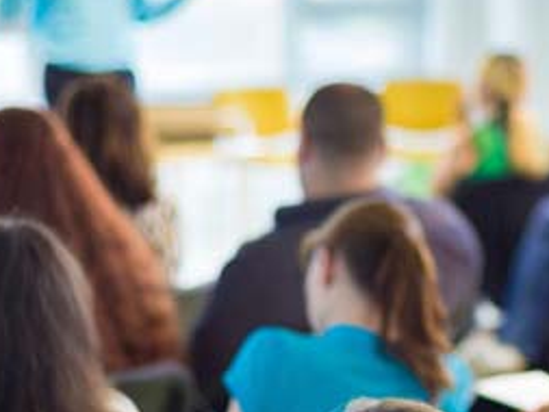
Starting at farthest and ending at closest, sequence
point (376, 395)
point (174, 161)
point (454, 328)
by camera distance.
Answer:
1. point (174, 161)
2. point (454, 328)
3. point (376, 395)

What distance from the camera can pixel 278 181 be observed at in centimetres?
1162

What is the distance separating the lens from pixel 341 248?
3.35 meters

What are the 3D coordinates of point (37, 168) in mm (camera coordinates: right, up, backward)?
(-512, 83, -4448)

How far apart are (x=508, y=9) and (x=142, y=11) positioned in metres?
4.28

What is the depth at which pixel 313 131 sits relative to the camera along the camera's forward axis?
4.88 metres

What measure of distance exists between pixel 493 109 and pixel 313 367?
13.5 feet

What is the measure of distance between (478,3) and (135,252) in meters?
8.04

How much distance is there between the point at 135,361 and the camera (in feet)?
14.2

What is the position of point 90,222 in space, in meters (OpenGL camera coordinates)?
(-0.40, -0.04, -4.43)

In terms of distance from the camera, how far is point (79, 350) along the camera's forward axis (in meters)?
3.00

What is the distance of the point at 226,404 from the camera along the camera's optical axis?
4.60 meters

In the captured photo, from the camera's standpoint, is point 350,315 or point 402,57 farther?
point 402,57

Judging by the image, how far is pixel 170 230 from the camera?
5307mm

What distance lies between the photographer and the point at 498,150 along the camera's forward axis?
23.9ft

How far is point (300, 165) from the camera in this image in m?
4.94

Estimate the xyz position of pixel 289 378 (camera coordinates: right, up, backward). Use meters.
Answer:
(0.02, -0.28, -3.25)

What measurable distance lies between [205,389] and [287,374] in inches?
55.1

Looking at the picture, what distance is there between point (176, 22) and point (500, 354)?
431cm

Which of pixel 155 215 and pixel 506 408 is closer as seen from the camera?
pixel 506 408

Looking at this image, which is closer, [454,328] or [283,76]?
[454,328]

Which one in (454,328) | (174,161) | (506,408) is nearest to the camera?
(506,408)

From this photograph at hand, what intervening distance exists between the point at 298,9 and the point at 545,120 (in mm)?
1757
